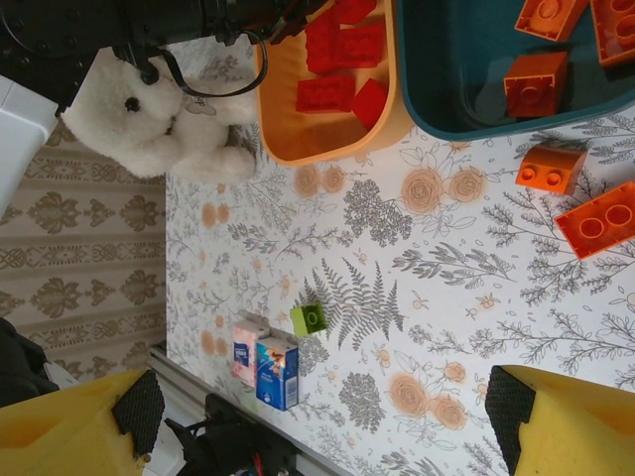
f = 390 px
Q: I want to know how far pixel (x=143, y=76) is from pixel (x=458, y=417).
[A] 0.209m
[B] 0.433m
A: [B] 0.433m
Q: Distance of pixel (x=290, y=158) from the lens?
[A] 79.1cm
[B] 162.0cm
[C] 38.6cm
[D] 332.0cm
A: [C] 38.6cm
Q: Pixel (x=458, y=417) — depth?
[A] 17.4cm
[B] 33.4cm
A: [B] 33.4cm
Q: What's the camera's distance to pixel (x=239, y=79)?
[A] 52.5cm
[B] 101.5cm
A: [A] 52.5cm
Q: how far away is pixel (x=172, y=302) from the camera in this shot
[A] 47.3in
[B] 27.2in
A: [B] 27.2in
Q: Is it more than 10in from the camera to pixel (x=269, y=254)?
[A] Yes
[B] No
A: [A] Yes
